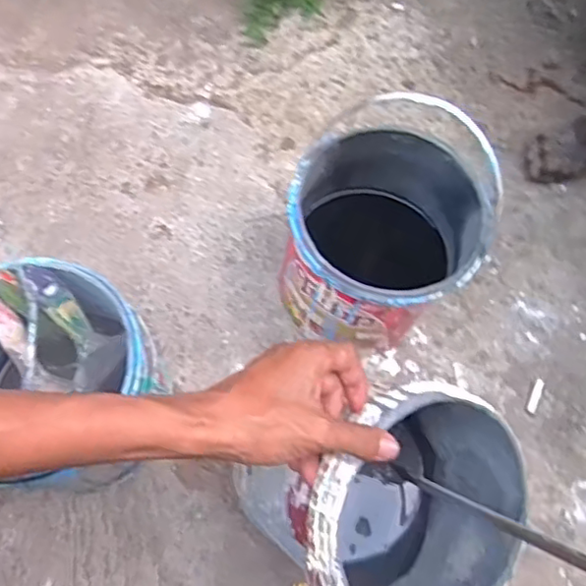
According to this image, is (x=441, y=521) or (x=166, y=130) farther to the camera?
(x=166, y=130)

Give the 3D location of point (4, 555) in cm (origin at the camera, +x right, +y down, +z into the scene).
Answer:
(-28.2, 25.6, 59.8)

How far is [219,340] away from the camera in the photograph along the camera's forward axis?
0.682 metres

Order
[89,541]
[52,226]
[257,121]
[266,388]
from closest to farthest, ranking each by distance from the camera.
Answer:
[266,388], [89,541], [52,226], [257,121]

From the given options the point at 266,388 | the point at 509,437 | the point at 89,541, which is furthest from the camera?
the point at 89,541

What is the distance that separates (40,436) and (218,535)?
0.347m

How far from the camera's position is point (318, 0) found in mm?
863

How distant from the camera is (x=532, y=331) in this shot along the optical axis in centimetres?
70.3

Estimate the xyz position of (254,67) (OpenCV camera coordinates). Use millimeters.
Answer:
(-53, -311, 840)

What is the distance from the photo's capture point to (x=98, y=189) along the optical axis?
748mm

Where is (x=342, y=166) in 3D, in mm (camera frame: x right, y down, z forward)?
(50, -128, 618)

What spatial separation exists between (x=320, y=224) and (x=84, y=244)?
294 millimetres

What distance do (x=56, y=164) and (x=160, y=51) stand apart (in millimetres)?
223

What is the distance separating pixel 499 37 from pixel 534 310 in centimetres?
40.2

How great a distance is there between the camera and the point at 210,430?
0.356m

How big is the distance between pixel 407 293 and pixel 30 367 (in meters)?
0.341

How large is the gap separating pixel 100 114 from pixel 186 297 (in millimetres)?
281

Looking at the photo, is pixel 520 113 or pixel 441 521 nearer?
pixel 441 521

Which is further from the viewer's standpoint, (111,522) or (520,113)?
(520,113)

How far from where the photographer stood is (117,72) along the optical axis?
826mm

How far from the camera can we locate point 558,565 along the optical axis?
2.007 feet

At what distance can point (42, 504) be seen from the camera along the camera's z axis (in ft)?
2.023

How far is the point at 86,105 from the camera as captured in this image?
0.796m
